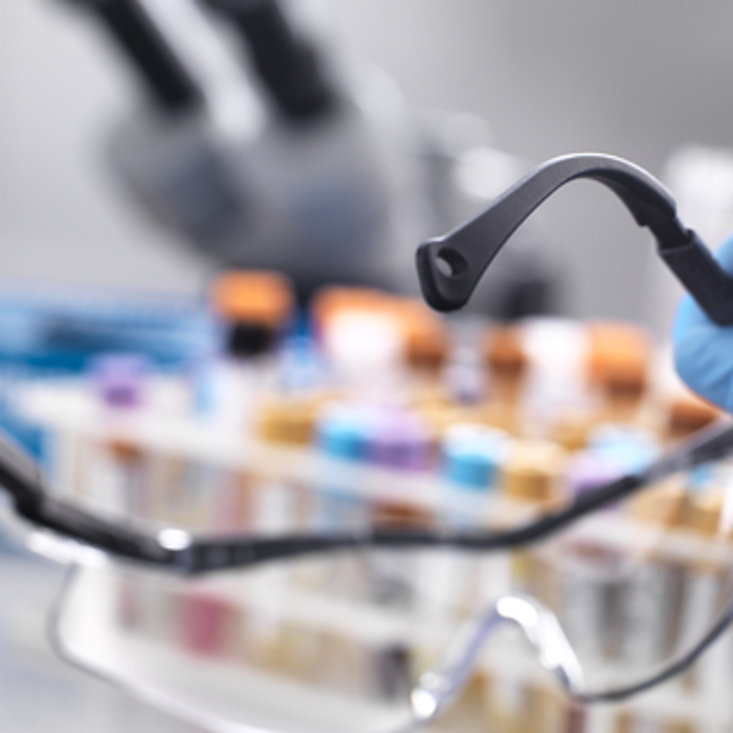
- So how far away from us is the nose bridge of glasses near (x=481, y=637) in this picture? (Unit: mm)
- approximately 342 millimeters
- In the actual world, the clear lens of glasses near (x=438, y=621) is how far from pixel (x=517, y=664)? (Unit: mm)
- approximately 21 millimeters
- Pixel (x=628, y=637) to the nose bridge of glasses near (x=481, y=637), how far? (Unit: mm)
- approximately 30 millimeters
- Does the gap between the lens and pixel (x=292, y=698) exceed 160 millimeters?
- yes
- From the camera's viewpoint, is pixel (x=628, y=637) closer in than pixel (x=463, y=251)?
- no
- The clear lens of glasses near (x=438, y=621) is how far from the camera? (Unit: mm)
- approximately 367 millimeters
